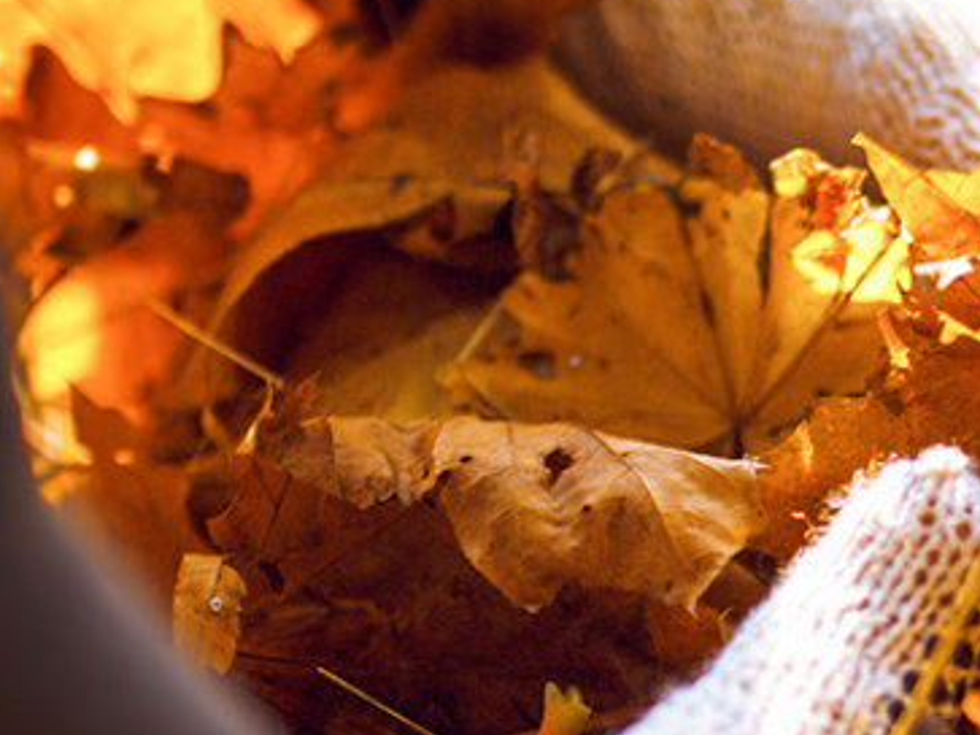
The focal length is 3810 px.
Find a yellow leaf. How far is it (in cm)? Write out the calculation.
Position in the image: (703, 312)
Endpoints: (465, 379), (903, 247)
Size in pixels = √((903 − 465)² + (379 − 247)²) = 457 px
Actual size ≈ 7.0 cm
Distance = focal length × actual size ÷ size in pixels = 3810 × 7.0 ÷ 457 = 58.4 cm
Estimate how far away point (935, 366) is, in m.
0.543
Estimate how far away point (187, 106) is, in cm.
63.2
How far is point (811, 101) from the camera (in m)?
0.658
